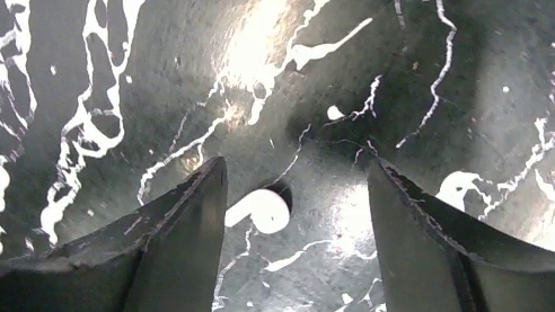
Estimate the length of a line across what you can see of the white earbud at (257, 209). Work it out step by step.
Physical size ≈ 2.5 cm
Opposite edges: (234, 205), (289, 216)
Size in the image = √((289 − 234)² + (216 − 205)²) = 56 px
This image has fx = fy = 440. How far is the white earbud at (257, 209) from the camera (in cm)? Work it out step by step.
Distance = focal length × physical size / size in the image = 440 × 2.5 / 56 = 19.6 cm
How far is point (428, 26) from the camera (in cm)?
16.2
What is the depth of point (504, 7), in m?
0.154
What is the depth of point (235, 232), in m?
0.198
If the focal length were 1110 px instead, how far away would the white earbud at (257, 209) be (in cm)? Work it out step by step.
Distance = focal length × physical size / size in the image = 1110 × 2.5 / 56 = 49.6 cm
